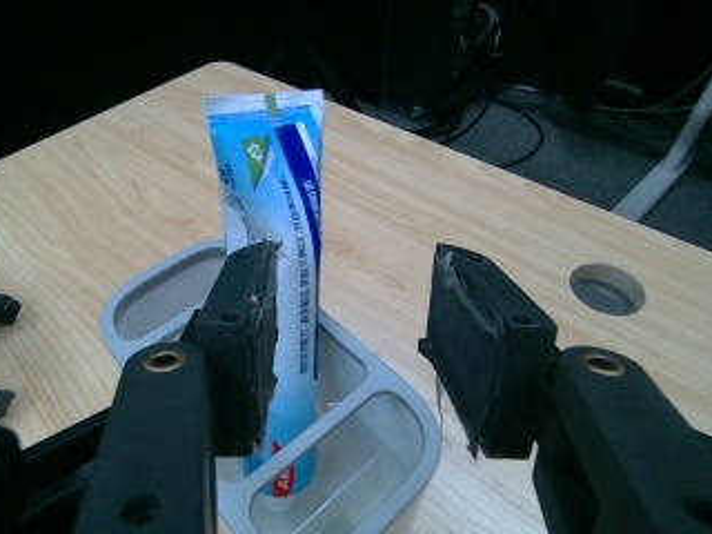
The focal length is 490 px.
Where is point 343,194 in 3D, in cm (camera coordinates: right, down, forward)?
(-1.2, -6.5, 43.7)

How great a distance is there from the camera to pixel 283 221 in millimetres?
164

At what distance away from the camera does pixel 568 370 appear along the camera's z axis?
7.1cm

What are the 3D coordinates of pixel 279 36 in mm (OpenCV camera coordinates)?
(-224, -665, 1376)

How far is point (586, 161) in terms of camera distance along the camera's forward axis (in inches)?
61.63

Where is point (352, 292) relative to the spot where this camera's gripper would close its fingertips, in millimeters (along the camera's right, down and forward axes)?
(-2, 12, 245)

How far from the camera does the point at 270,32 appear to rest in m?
1.334

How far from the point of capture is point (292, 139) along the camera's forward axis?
0.170 meters

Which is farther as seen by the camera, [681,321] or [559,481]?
[681,321]

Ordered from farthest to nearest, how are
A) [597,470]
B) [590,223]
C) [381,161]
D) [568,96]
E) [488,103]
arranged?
[488,103] → [568,96] → [381,161] → [590,223] → [597,470]

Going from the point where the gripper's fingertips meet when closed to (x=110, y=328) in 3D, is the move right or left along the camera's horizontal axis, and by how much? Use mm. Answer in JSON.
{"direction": "left", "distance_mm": 104}

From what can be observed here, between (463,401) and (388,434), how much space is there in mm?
108

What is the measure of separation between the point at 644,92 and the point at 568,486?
2.130 metres

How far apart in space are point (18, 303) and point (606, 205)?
146.0 cm

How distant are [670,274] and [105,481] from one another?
413 mm

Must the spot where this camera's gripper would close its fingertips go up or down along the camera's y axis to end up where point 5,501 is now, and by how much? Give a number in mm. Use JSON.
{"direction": "down", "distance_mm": 20}

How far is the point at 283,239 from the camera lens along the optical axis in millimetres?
166

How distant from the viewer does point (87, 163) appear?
47.2 cm

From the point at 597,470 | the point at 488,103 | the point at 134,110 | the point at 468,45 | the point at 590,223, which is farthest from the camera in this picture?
the point at 488,103

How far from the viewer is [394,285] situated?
36.3 cm

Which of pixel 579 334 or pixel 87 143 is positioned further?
pixel 87 143

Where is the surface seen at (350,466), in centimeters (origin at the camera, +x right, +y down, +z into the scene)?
(-0.3, 8.0, 19.4)

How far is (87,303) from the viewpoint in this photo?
349mm

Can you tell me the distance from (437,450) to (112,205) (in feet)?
1.253

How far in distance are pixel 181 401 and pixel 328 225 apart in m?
0.352

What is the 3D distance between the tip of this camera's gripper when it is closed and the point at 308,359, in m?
0.086

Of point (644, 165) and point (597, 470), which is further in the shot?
point (644, 165)
